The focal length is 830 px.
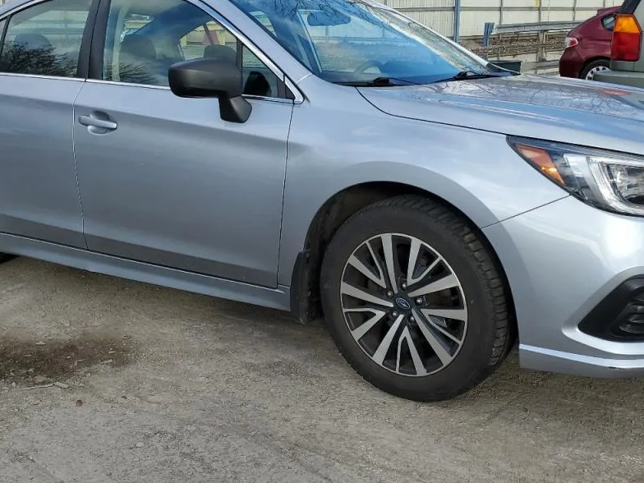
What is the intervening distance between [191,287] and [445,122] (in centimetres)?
140

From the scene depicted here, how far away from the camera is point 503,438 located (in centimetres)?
292

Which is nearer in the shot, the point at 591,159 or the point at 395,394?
the point at 591,159

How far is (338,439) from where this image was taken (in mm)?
2947

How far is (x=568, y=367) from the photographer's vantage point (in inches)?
109

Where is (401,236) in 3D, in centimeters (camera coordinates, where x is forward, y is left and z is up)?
(298, -29, 2)

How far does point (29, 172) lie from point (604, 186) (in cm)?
274

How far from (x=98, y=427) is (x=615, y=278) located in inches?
73.9

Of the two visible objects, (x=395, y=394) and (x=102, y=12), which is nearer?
(x=395, y=394)

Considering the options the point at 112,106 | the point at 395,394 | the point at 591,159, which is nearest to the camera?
the point at 591,159

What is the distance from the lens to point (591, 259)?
8.67 ft

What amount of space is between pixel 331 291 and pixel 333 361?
0.49 m

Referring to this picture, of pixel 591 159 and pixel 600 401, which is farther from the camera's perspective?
pixel 600 401

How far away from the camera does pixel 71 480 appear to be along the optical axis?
2.73 meters

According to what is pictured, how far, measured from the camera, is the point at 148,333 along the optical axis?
154 inches

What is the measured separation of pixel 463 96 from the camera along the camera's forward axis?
3186 millimetres

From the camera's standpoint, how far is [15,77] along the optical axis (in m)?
4.23

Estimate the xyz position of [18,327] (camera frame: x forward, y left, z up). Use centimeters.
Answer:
(401, 143, -40)

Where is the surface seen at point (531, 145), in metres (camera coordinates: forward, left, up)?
(2.77, -0.71, 0.32)

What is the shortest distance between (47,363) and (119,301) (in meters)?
0.78

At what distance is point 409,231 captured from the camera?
2.95 metres

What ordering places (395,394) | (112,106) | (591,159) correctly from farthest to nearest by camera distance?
(112,106) → (395,394) → (591,159)

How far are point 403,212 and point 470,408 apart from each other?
79cm
